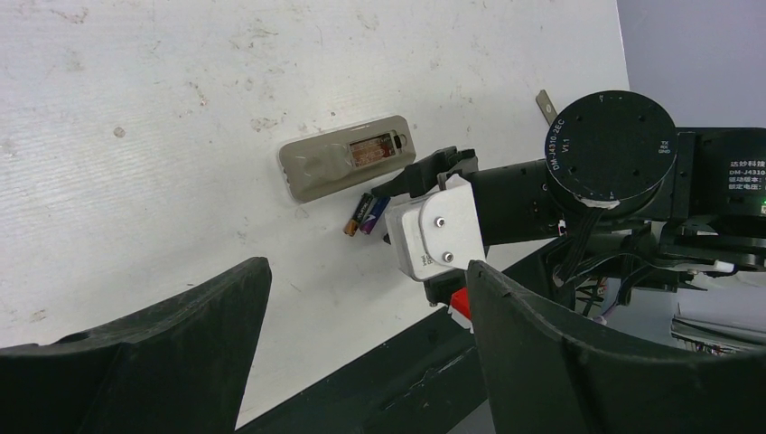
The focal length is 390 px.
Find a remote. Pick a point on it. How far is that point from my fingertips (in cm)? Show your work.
Where the fingertips would meet: pixel (367, 266), depth ≈ 14.9 cm
Remote: pixel (343, 167), depth ≈ 33.6 cm
Forward = object depth − fingertip depth = 33.6 − 14.9 = 18.7 cm
Right of the fingertips ≈ -2.7 cm
Down from the fingertips ≈ -6.3 cm
Total distance = √(forward² + right² + down²) = √(18.7² + (-2.7)² + (-6.3)²) = 19.9 cm
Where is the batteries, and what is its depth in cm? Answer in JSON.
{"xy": [366, 215], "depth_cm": 36.8}
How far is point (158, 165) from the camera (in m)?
0.28
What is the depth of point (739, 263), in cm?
21.0
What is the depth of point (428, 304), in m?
0.42
